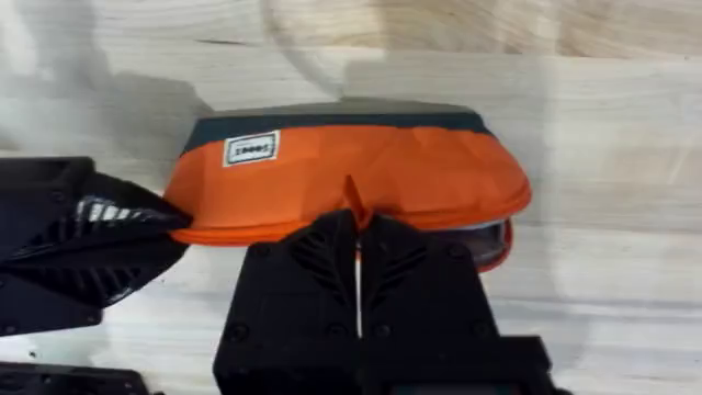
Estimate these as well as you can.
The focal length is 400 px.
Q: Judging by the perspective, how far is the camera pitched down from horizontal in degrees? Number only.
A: 56
